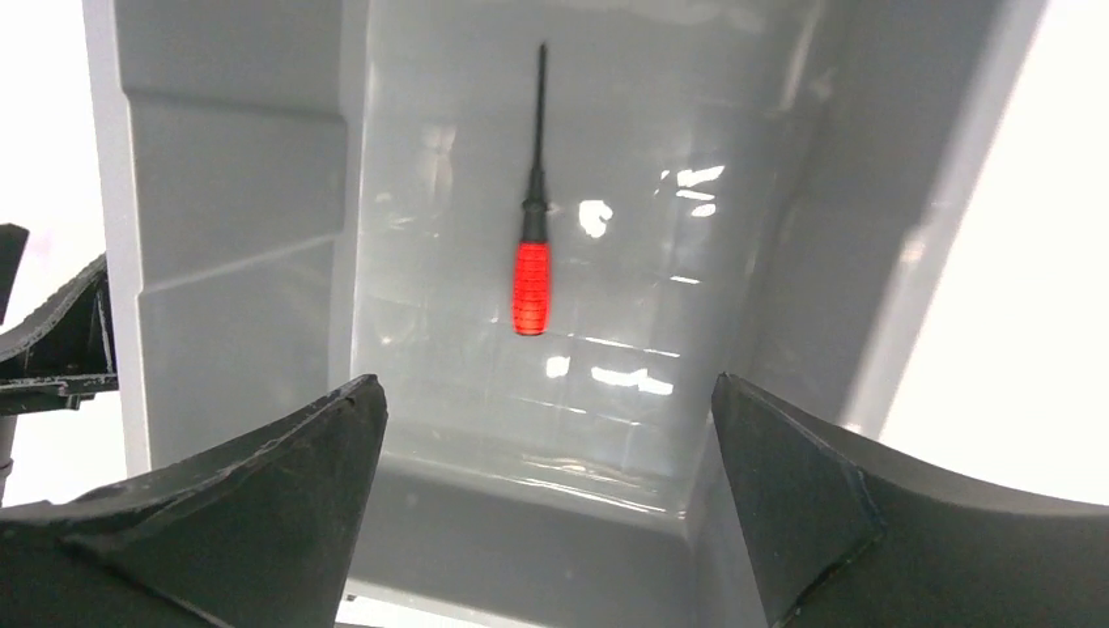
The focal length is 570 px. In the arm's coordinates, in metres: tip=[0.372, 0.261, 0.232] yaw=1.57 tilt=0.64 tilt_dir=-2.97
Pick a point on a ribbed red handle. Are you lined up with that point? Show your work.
Ribbed red handle: at (532, 255)
Spot straight below the gripper: (599, 265)
Gap right in the image ≈ -0.039 m
Gap up in the image ≈ 0.007 m
Image right, in the arm's axes = (cos(yaw), sin(yaw)) = (cos(1.57), sin(1.57)) = (0.001, 1.000)
Image up, in the arm's axes = (-sin(yaw), cos(yaw)) = (-1.000, 0.001)
Move = gap right × image right + gap up × image up = -0.039 × (0.001, 1.000) + 0.007 × (-1.000, 0.001) = (-0.007, -0.039) m
New position = tip + move = (0.372, 0.261) + (-0.007, -0.039) = (0.365, 0.222) m
Length of the move = √((-0.007)² + (-0.039)²) = 0.040 m
Lined up (within 0.02 m)? 0.040 ≥ 0.02, so no
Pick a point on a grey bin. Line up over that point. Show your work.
Grey bin: at (768, 124)
Spot straight below the gripper: (599, 265)
Gap right in the image ≈ 0.095 m
Gap up in the image ≈ 0.081 m
Image right, in the arm's axes = (cos(yaw), sin(yaw)) = (cos(1.57), sin(1.57)) = (0.001, 1.000)
Image up, in the arm's axes = (-sin(yaw), cos(yaw)) = (-1.000, 0.001)
Move = gap right × image right + gap up × image up = 0.095 × (0.001, 1.000) + 0.081 × (-1.000, 0.001) = (-0.081, 0.095) m
New position = tip + move = (0.372, 0.261) + (-0.081, 0.095) = (0.291, 0.356) m
Length of the move = √((-0.081)² + 0.095²) = 0.125 m
Lined up to begin with (within 0.02 m)? 0.125 ≥ 0.02, so no
